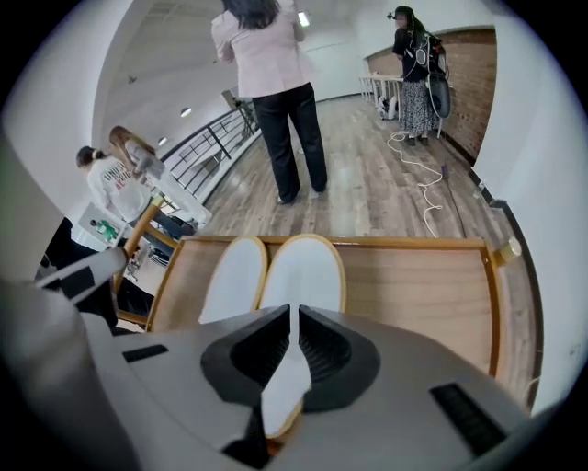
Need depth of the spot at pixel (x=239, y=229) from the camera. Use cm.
135.9
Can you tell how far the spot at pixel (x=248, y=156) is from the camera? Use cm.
257.2
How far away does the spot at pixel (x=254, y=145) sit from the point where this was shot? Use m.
2.887
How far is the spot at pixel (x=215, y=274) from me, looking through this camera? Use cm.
21.4
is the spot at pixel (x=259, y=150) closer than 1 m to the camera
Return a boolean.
False
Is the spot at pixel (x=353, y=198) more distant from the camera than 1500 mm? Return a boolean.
False
